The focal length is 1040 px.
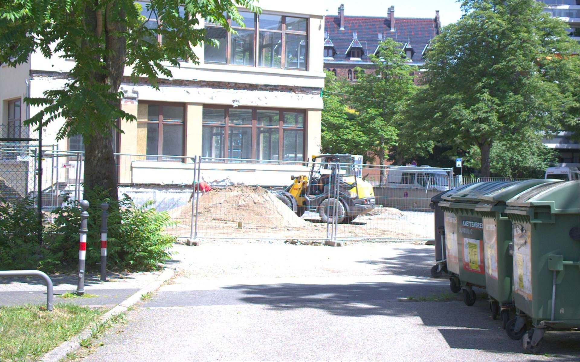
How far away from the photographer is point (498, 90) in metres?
54.8

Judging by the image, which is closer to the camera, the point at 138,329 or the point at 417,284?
the point at 138,329

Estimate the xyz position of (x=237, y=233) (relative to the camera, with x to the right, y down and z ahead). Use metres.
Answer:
(-1.40, 1.53, 28.49)

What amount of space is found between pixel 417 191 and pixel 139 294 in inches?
1751

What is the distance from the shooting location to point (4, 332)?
28.6 ft

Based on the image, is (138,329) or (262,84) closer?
(138,329)

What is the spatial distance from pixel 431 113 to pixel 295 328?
46.8m

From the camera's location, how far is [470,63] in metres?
55.6

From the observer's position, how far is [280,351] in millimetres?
8586

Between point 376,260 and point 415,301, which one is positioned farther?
point 376,260

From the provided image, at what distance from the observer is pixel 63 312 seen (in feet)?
33.8

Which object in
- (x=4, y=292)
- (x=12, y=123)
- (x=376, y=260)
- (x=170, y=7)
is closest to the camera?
(x=4, y=292)

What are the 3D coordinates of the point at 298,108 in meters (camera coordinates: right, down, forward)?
(0.48, -3.07, 46.29)

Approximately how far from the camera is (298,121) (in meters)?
46.2

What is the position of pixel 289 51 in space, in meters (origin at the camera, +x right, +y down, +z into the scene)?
(0.06, -5.56, 45.87)

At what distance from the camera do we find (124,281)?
1386 cm

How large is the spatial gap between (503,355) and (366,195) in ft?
91.2

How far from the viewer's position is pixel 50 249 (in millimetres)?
14782

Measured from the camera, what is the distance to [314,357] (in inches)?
331

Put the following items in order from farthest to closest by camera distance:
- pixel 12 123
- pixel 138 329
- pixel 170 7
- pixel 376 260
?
pixel 12 123 > pixel 376 260 > pixel 170 7 > pixel 138 329

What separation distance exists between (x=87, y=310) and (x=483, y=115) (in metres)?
44.9

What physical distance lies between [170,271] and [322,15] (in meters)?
32.7

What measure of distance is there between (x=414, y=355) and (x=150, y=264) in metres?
7.17
